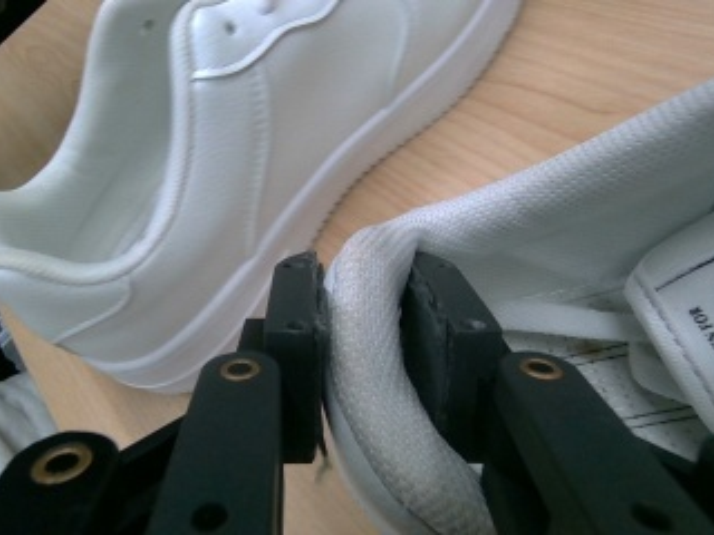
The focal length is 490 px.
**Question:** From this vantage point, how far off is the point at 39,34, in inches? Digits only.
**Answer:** 15.5

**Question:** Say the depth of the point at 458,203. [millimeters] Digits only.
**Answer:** 92

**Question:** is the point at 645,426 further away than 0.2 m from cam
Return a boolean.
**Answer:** False

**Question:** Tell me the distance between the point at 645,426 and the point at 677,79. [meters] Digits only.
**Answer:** 0.143

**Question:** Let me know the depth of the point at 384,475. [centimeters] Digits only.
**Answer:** 7.1

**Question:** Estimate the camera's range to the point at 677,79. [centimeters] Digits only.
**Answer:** 19.8

